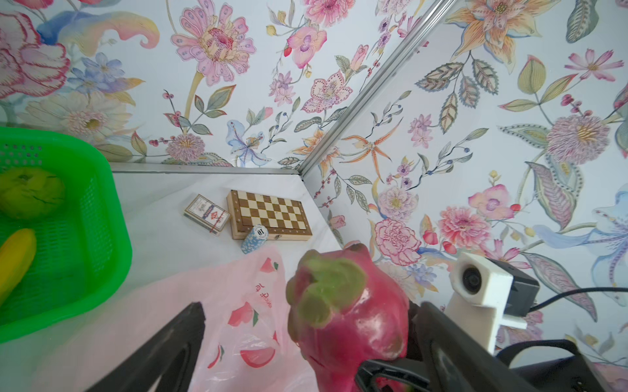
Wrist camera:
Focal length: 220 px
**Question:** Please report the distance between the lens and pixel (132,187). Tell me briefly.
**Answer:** Approximately 45.3 centimeters.

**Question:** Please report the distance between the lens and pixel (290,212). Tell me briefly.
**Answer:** Approximately 67.0 centimeters.

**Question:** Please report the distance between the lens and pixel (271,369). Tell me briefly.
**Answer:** Approximately 41.7 centimeters.

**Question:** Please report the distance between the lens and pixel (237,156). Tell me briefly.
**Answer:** Approximately 69.7 centimeters.

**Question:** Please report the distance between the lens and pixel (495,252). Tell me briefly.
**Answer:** Approximately 57.0 centimeters.

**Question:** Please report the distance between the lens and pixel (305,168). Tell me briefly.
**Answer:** Approximately 93.1 centimeters.

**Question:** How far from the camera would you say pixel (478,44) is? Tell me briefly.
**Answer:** About 57.3 centimeters from the camera.

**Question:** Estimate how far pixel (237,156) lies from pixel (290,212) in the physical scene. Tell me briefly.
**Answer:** 23.8 centimeters

